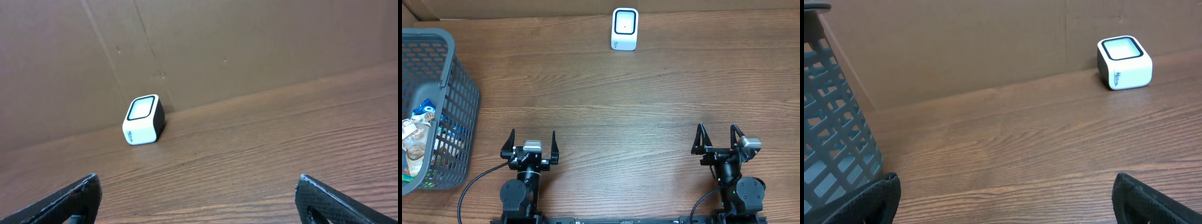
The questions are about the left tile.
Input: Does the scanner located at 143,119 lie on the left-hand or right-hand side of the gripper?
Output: left
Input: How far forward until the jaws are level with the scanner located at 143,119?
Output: ~38.4 centimetres
